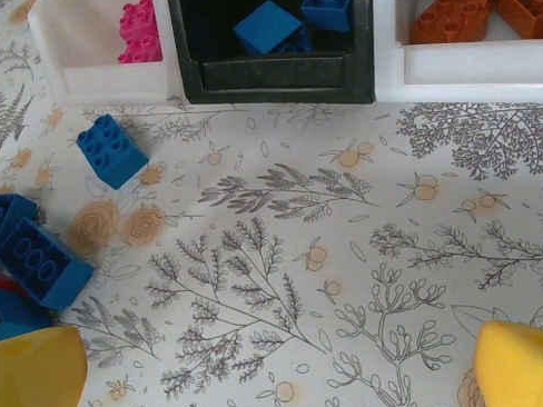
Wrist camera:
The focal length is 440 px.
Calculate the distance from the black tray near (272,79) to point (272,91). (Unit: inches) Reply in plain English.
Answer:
approx 0.3 inches
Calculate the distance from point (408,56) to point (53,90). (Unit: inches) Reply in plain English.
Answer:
approx 10.2 inches
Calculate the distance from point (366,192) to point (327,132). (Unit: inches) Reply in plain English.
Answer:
approx 1.9 inches
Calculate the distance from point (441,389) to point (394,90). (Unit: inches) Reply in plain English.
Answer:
approx 5.7 inches
